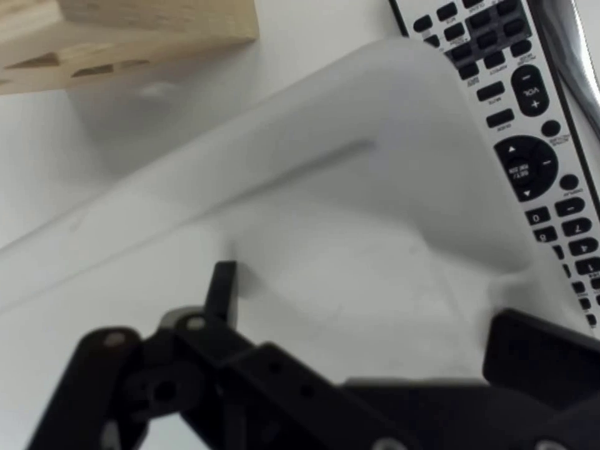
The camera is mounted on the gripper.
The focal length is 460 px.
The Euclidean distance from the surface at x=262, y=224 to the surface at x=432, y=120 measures 60 mm.
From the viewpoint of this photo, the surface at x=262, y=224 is 150 mm away.
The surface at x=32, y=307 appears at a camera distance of 177 mm.
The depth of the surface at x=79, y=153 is 302 mm.
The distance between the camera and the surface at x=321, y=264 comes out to 152 mm.
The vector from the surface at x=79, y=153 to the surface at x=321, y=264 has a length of 225 mm.
